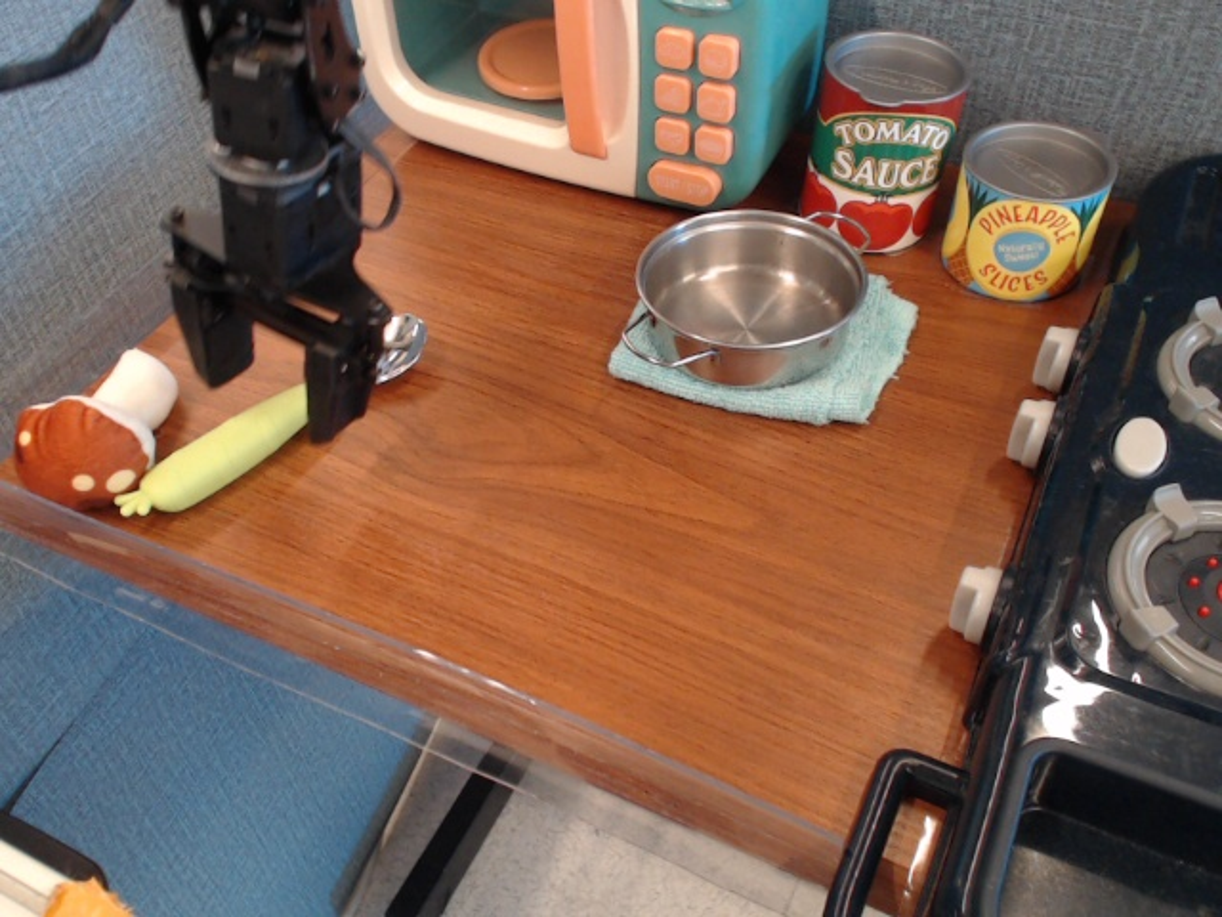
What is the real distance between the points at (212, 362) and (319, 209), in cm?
8.9
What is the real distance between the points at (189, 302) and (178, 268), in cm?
1.4
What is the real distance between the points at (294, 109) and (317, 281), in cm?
6.7
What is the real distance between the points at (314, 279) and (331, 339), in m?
0.023
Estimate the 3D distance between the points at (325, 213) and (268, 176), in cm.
3.6
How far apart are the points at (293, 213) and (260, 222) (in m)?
0.012
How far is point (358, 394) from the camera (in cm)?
46.1
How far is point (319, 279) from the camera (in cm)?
42.6
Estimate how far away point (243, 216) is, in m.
0.408
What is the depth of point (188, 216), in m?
0.444
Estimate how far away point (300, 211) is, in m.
0.408
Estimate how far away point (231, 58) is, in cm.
37.4
